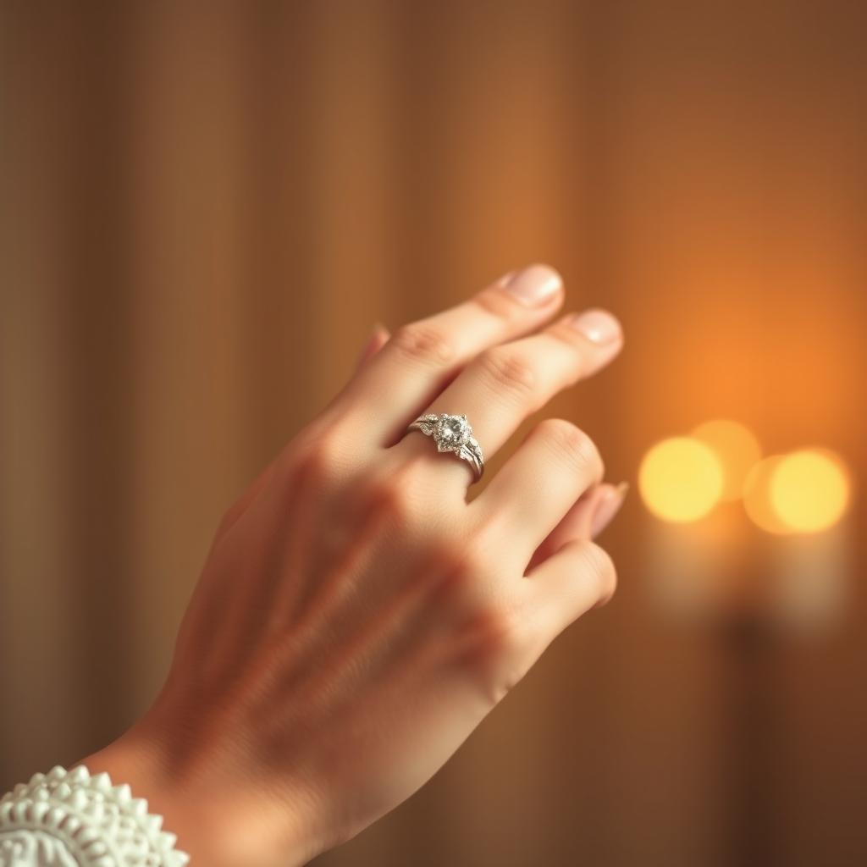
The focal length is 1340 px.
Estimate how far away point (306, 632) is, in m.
0.316
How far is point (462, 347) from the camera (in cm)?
36.5
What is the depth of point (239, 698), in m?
0.310
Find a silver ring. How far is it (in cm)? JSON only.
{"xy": [453, 438], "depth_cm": 32.8}
